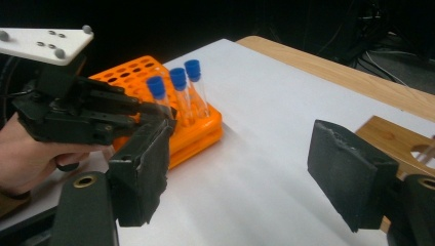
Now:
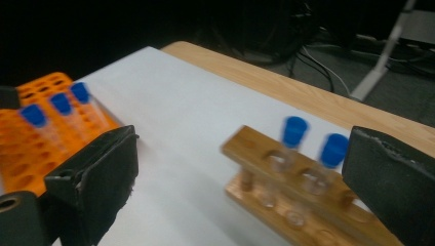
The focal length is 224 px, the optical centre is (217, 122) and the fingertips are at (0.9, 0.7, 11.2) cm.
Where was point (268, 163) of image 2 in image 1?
[414, 158]
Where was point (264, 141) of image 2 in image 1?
[406, 135]
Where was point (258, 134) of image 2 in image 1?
[394, 126]
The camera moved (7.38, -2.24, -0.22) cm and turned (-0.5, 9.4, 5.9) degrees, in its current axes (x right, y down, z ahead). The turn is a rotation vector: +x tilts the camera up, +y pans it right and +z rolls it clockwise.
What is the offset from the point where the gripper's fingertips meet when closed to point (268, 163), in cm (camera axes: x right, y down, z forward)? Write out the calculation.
In image 1: (414, 158)
Lens distortion: small
Corrected for the turn = (414, 158) rotated by (0.5, -9.4, -5.9) degrees = (359, 136)
Shift in x = 359 - 268 = 91 px
Pixels from centre = 359 - 217 = 142 px
Depth = (focal length * move right - pixels from centre * move ahead) / shift = (224 * 7.38 - 142 * (-0.22)) / 91 = (1653.12 - (-31.24)) / 91 = 1684.36 / 91 = 18.5 cm
Right of the camera = (x - centre x) * depth / focal length = (268 - 217) * 18.5 / 224 = 4.2 cm
Down from the camera = (y - centre y) * depth / focal length = (163 - 122) * 18.5 / 224 = 3.4 cm
From the fingertips = (right, down, depth) - fingertips = (4.2, 3.4, 18.5) - (0.9, 0.7, 11.2) = (3.3, 2.7, 7.3) cm
Would closing now pinch that exact spot? no
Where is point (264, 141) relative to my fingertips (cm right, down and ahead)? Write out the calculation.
In image 1: (406, 135)
Lens distortion: small
Corrected for the turn = (406, 135) rotated by (0.5, -9.4, -5.9) degrees = (351, 116)
Shift in x = 351 - 264 = 87 px
Pixels from centre = 351 - 217 = 134 px
Depth = (focal length * move right - pixels from centre * move ahead) / shift = (224 * 7.38 - 134 * (-0.22)) / 87 = (1653.12 - (-29.48)) / 87 = 1682.6 / 87 = 19.3 cm
Right of the camera = (x - centre x) * depth / focal length = (264 - 217) * 19.3 / 224 = 4.0 cm
Down from the camera = (y - centre y) * depth / focal length = (141 - 122) * 19.3 / 224 = 1.6 cm
From the fingertips = (right, down, depth) - fingertips = (4.0, 1.6, 19.3) - (0.9, 0.7, 11.2) = (3.1, 0.9, 8.1) cm
Would closing now pinch that exact spot? no
